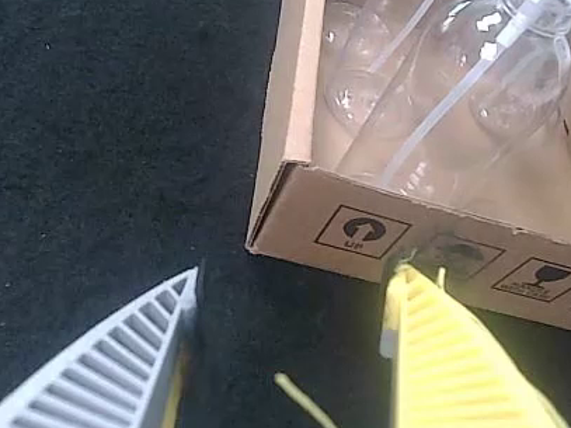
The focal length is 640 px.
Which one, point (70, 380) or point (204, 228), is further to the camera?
point (204, 228)

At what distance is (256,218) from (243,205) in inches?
0.76

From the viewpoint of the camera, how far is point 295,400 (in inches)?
7.56

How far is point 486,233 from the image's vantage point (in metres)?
0.190

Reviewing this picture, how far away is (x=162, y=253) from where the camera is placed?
20.2 centimetres

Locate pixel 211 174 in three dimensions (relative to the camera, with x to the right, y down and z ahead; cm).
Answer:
(-2.6, -1.4, 22.1)

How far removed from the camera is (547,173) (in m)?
0.277

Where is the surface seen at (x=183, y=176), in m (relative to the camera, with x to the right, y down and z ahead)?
(-0.035, -0.013, 0.218)

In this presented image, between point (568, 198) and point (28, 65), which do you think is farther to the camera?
point (568, 198)

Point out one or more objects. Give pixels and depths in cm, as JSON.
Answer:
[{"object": "short yellowish scrap", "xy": [321, 417], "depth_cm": 19.2}, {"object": "box", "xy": [469, 243], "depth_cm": 19.5}]

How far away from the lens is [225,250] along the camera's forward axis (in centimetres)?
20.9

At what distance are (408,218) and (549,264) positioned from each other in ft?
0.161

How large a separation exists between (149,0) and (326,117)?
0.087 meters

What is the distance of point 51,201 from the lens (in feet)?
0.652

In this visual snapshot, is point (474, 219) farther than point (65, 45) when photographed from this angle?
No

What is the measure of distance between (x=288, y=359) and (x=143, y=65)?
0.121 m

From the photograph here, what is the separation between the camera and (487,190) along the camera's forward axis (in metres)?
0.259

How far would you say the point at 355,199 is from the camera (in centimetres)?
18.2
